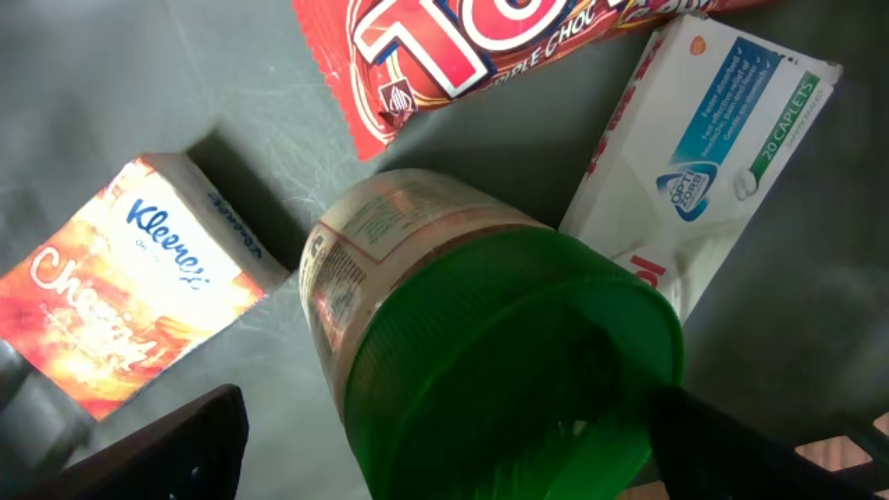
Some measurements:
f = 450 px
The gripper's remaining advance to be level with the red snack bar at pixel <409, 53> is 6 cm.
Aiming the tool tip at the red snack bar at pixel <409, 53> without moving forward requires 1 cm to the left and 7 cm up.
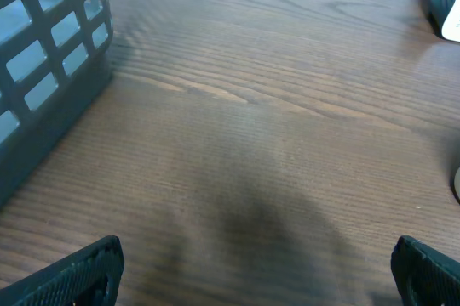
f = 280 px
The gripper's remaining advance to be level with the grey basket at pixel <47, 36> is 10 cm.
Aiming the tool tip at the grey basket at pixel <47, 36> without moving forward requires 12 cm to the left and 6 cm up.
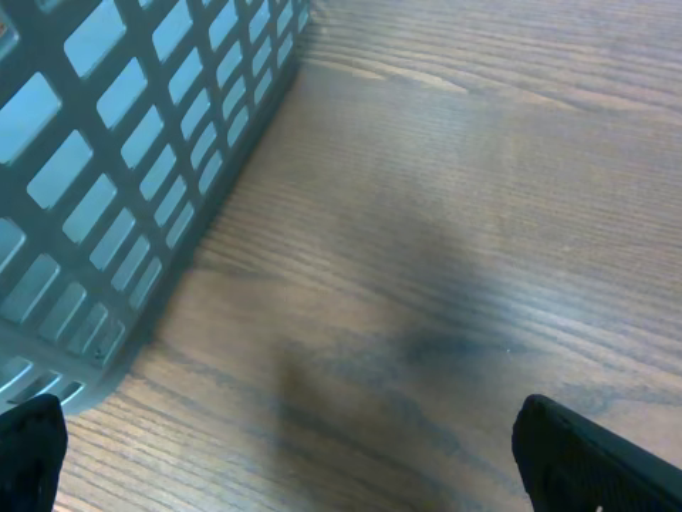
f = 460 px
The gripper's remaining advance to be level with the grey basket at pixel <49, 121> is 7 cm.
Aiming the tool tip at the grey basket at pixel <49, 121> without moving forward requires 7 cm to the left and 5 cm up.
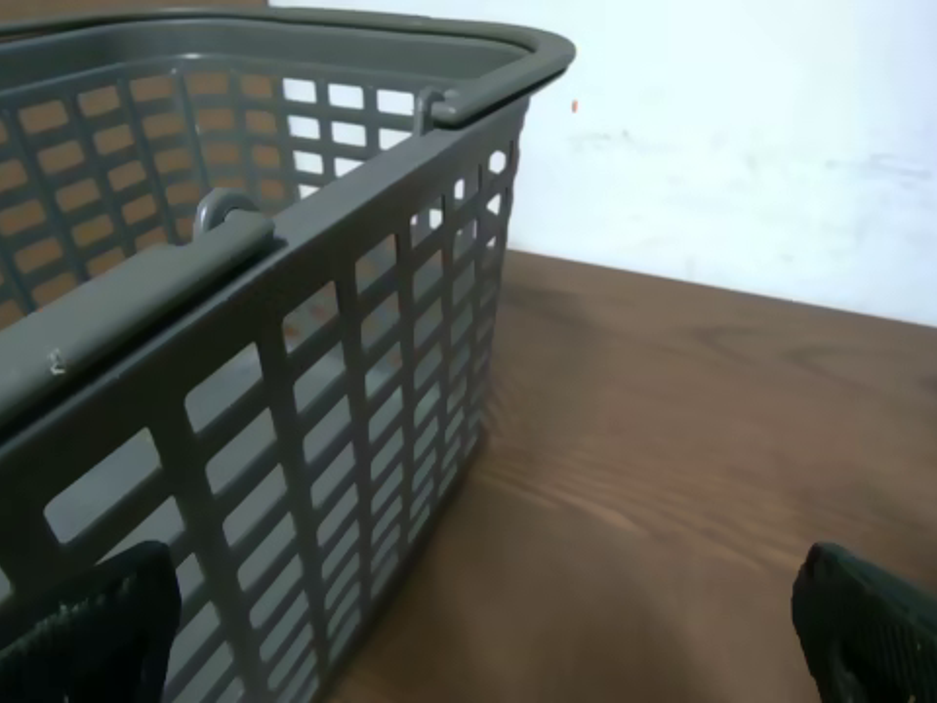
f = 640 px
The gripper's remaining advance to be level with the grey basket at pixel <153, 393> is 3 cm.
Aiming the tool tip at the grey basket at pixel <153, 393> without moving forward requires 6 cm to the left and 1 cm up.
